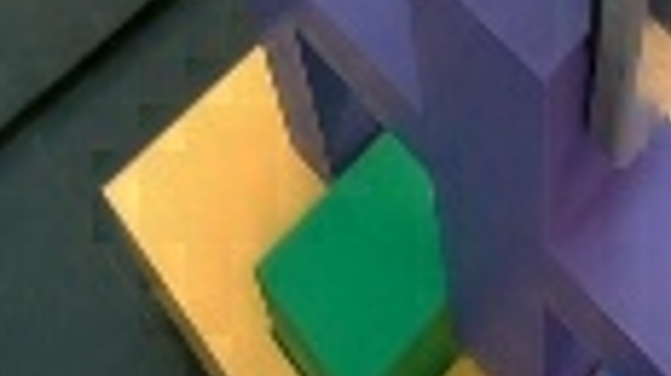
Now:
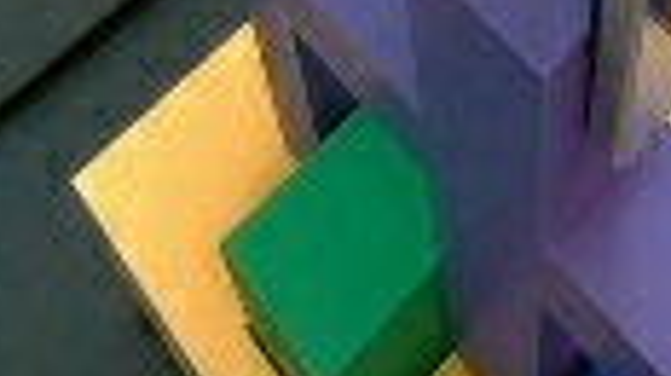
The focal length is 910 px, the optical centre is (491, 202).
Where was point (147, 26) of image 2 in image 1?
[161, 32]
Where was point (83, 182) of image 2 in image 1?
[113, 191]
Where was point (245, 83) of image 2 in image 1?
[264, 98]
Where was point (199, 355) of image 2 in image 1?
[226, 356]
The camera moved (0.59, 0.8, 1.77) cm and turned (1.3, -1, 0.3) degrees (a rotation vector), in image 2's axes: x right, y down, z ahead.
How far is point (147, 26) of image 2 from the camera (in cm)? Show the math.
Same point in image 1: (161, 32)
Lens distortion: small, but non-square pixels can throw off triangulation
Depth ≈ 33.0 cm
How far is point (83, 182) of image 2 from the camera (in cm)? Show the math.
Same point in image 1: (113, 191)
Lens distortion: small
Corrected for the turn = (113, 191) rotated by (-1.3, 1, -0.3) degrees = (131, 214)
Shift in x = 131 - 83 = 48 px
Pixels from centre = 131 - 491 = -360 px
Depth = (focal length · move right - pixels from centre · move ahead) / shift = (910 · 0.59 - (-360) · 1.77) / 48 = (536.9 - (-637.2)) / 48 = 1174.1 / 48 = 24.5 cm
